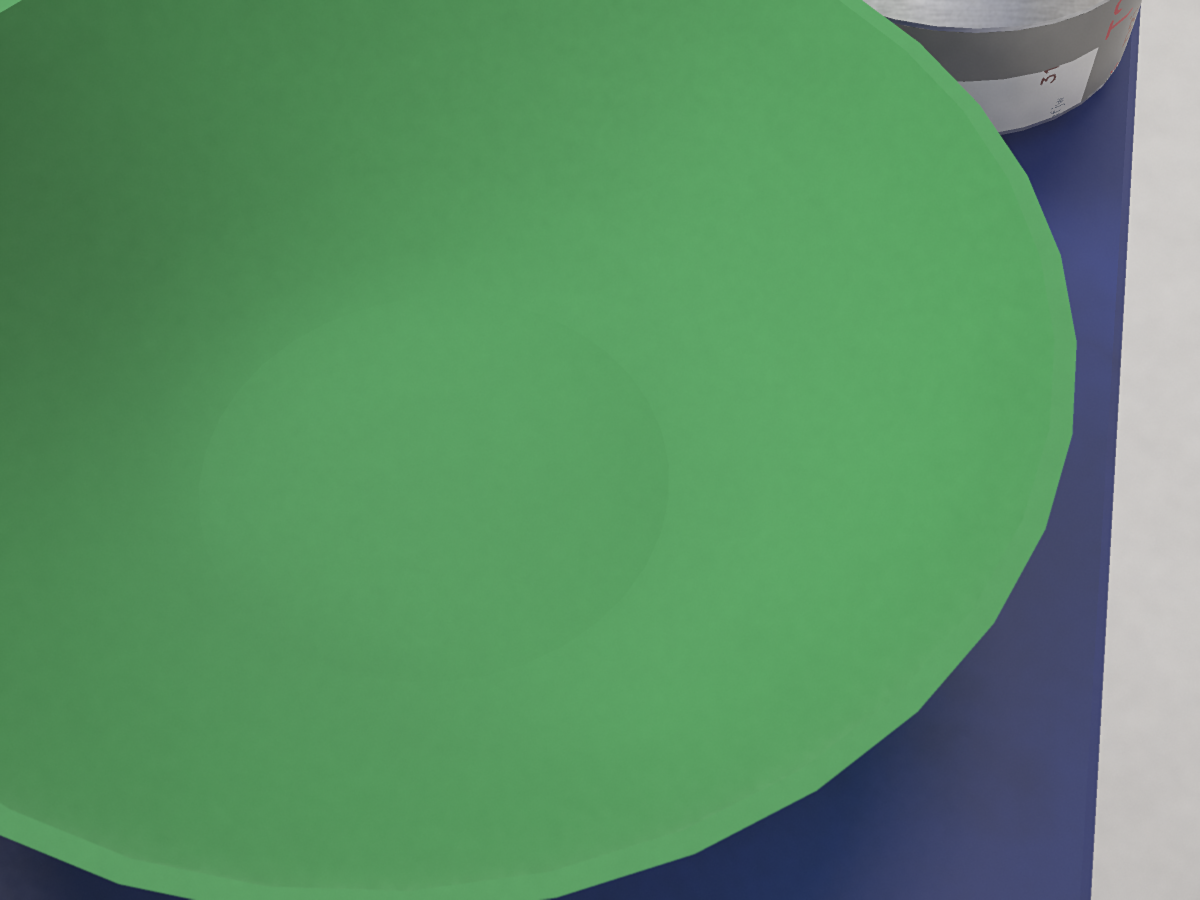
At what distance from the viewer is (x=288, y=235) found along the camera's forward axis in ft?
0.97

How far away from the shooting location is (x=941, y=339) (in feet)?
0.84

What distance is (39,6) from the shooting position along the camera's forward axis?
0.27m

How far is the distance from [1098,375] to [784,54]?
78 millimetres

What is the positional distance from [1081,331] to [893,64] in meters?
0.06

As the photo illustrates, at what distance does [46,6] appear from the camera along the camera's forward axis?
271mm

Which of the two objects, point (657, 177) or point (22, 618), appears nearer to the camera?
point (22, 618)

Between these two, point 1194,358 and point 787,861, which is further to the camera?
point 1194,358

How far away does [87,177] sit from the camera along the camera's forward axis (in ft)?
0.92

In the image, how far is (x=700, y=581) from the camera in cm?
26.0

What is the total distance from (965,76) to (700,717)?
0.14 metres

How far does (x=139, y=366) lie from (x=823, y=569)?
119 millimetres

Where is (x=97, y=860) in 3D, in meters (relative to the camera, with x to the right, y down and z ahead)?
(-0.055, 0.045, 0.184)

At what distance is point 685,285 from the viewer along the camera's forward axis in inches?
11.44

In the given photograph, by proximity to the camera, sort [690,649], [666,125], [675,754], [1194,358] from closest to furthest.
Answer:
[675,754], [690,649], [666,125], [1194,358]

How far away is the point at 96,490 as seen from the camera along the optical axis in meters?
0.27

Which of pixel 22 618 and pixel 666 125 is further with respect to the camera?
pixel 666 125

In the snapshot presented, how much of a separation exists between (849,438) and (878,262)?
0.098 ft

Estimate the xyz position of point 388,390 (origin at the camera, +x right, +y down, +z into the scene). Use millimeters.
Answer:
(-36, -10, 283)

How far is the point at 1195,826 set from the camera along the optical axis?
1.25 m

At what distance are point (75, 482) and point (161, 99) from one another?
0.229 feet

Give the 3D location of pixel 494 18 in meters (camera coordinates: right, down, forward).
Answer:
(-0.019, -0.077, 0.297)

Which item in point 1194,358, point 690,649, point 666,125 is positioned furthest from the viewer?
point 1194,358
